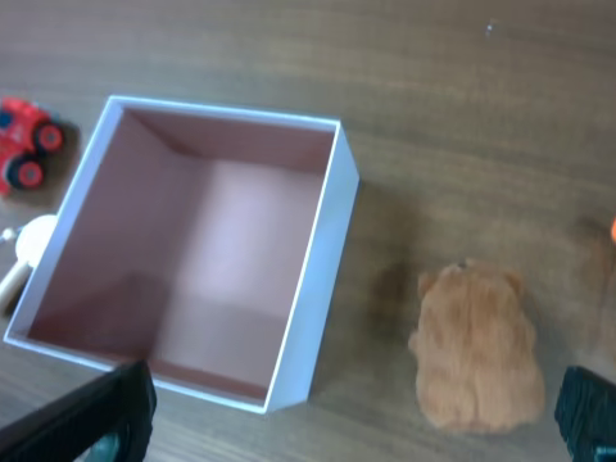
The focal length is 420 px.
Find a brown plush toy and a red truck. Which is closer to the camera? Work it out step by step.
Brown plush toy: pixel (479, 380), depth: about 24.3 cm
Red truck: pixel (9, 134), depth: about 38.5 cm
Depths: 24.3 < 38.5
Closer to the camera: brown plush toy
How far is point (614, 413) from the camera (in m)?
0.08
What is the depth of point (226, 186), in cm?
38.6
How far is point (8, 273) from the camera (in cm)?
37.6
